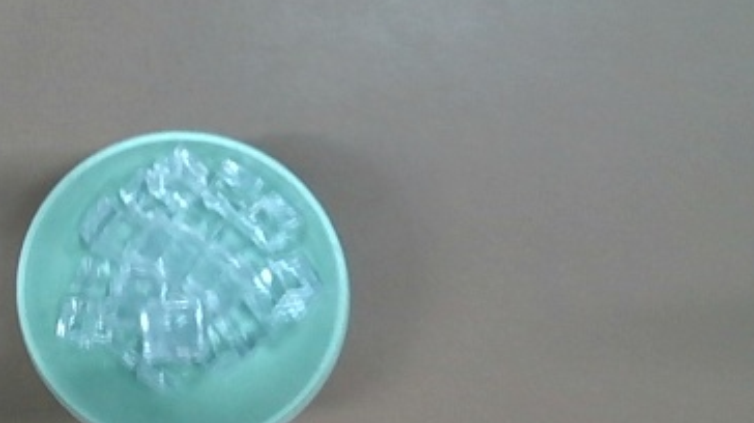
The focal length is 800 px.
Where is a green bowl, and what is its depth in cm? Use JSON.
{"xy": [243, 401], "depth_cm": 34.8}
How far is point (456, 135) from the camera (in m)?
0.360
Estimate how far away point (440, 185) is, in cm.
36.5
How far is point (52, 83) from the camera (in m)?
0.355
